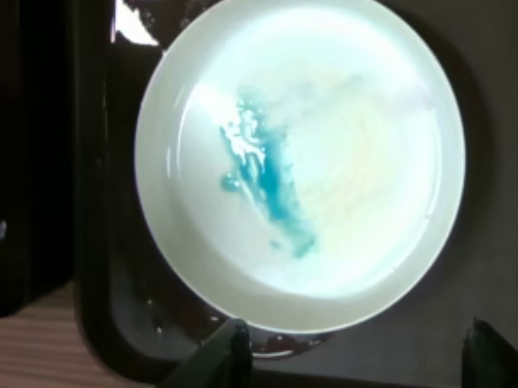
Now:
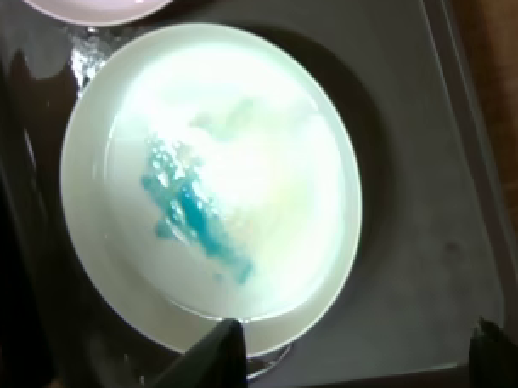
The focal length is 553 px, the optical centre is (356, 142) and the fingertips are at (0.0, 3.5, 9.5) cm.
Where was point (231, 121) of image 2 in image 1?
[335, 92]
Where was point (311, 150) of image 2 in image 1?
[412, 142]
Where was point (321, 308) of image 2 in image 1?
[381, 304]
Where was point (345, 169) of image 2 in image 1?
[444, 169]
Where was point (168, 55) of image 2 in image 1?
[290, 9]
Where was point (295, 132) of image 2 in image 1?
[400, 120]
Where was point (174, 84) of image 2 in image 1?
[286, 39]
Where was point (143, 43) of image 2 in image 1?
out of view
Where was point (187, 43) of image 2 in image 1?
[314, 3]
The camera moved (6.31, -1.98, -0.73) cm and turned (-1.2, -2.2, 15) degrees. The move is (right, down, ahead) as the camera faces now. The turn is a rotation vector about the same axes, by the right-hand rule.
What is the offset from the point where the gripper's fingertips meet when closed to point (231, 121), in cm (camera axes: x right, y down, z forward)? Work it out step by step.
Match in image 1: (335, 92)
Lens distortion: small
Corrected for the turn = (335, 92) rotated by (1.2, 2.2, -15) degrees = (342, 85)
Disparity in x = 342 - 231 = 111 px
Pixels from centre = 342 - 356 = -14 px
Depth = (focal length × move right - pixels from centre × move ahead) / disparity = (553 × 6.31 - (-14) × (-0.73)) / 111 = (3489.43 - 10.22) / 111 = 3479.21 / 111 = 31.3 cm
Right of the camera = (x - centre x) × depth / focal length = (231 - 356) × 31.3 / 553 = -7.1 cm
Down from the camera = (y - centre y) × depth / focal length = (121 - 142) × 31.3 / 553 = -1.2 cm
From the fingertips = (right, down, depth) - fingertips = (-7.1, -1.2, 31.3) - (0.0, 3.5, 9.5) = (-7.1, -4.7, 21.8) cm
If I closed now, would that point be between the fingertips? no
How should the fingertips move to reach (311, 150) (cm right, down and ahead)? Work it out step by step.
Match in image 1: (412, 142)
Lens distortion: small
Corrected for the turn = (412, 142) rotated by (1.2, 2.2, -15) degrees = (430, 113)
Disparity in x = 430 - 311 = 119 px
Pixels from centre = 430 - 356 = 74 px
Depth = (focal length × move right - pixels from centre × move ahead) / disparity = (553 × 6.31 - 74 × (-0.73)) / 119 = (3489.43 - (-54.02)) / 119 = 3543.45 / 119 = 29.8 cm
Right of the camera = (x - centre x) × depth / focal length = (311 - 356) × 29.8 / 553 = -2.4 cm
Down from the camera = (y - centre y) × depth / focal length = (150 - 142) × 29.8 / 553 = 0.4 cm
From the fingertips = (right, down, depth) - fingertips = (-2.4, 0.4, 29.8) - (0.0, 3.5, 9.5) = (-2.4, -3.1, 20.3) cm
If I closed now, would that point be between the fingertips? no
